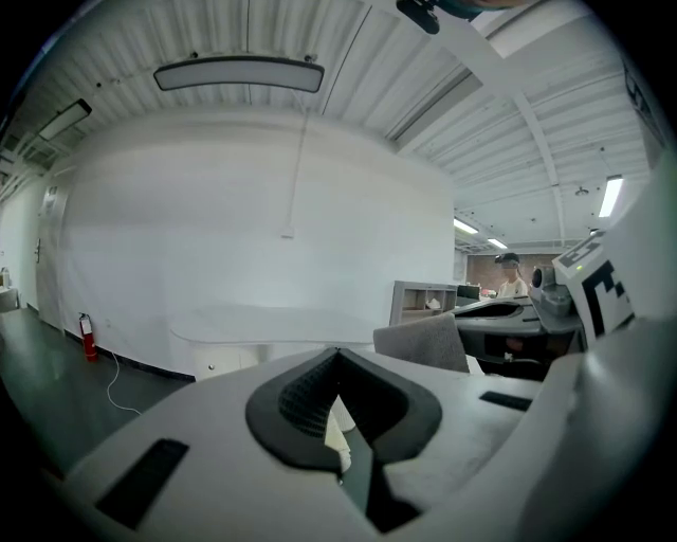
The estimated depth of the cloth at (422, 341) from the camera is 12 centimeters.
The estimated depth of the spot at (402, 187) from the camera is 151 centimeters.
The estimated depth of the spot at (323, 301) from the camera is 128 centimeters.
